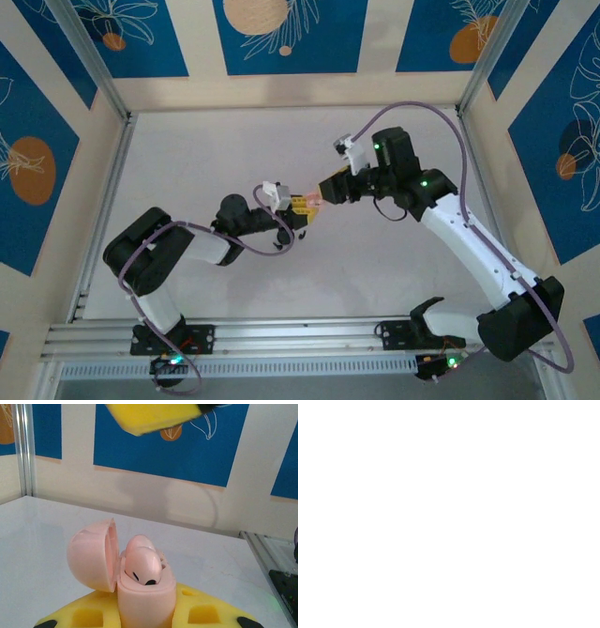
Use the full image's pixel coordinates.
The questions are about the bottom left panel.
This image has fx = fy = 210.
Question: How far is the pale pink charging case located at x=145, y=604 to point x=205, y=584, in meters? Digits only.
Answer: 0.36

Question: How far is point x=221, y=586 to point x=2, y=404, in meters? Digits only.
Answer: 0.74

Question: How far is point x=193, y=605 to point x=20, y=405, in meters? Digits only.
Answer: 0.78

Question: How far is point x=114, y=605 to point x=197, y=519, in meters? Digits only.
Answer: 0.62

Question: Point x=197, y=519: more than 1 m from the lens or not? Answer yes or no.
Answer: No

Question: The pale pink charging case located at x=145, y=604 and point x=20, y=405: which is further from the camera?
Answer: point x=20, y=405

